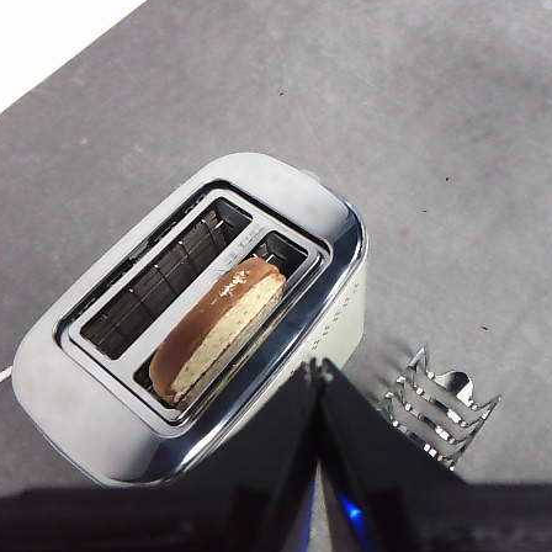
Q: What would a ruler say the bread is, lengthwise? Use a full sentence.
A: At full length, the bread measures close to 9.9 cm.
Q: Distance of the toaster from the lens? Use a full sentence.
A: The camera is separated from the toaster by 35.9 cm.
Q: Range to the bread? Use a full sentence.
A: Relative to the camera, the bread sits at a depth of 32.5 cm.
